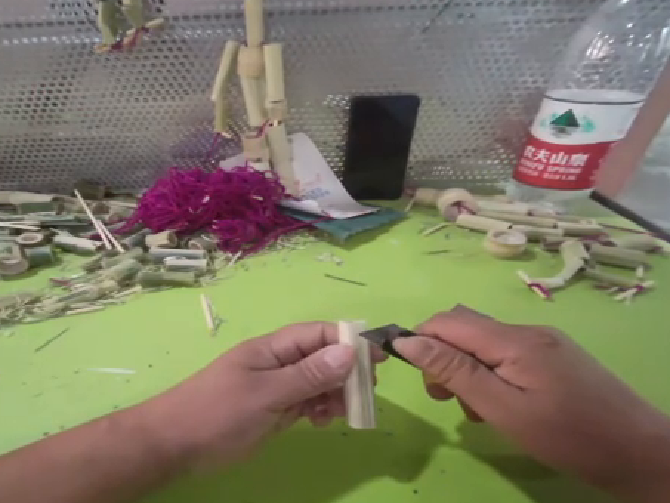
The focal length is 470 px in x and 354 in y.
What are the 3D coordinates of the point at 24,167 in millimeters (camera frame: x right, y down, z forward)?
(-474, -174, 638)

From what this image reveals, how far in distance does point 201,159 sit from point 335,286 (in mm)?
433

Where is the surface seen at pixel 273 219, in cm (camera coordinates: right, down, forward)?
(-7.2, -4.8, 53.0)

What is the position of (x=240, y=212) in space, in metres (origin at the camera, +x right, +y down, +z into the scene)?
(-0.108, -0.058, 0.515)

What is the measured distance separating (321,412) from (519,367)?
0.368 ft

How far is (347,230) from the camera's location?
532 mm

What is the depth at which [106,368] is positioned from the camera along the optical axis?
13.02 inches

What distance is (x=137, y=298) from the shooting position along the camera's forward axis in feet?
1.36

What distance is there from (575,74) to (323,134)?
0.893 ft

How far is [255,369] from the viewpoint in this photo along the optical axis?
245 millimetres

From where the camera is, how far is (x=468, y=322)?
0.853ft

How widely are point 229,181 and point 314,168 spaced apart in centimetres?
15.7

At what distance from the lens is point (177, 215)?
484mm

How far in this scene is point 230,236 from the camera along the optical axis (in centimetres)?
49.2

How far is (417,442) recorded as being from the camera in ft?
0.99

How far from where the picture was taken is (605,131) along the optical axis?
1.859ft
